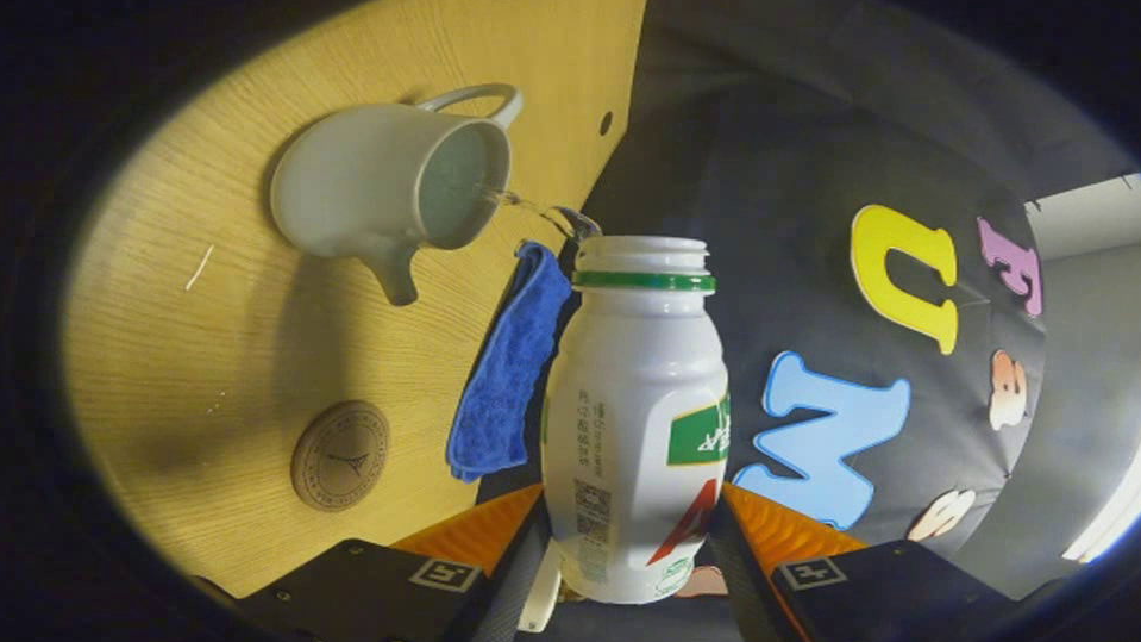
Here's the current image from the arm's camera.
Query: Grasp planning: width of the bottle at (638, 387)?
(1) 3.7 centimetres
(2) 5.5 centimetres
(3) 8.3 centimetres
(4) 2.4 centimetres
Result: 2
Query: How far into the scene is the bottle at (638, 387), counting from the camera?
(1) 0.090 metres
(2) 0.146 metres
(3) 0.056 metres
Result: 1
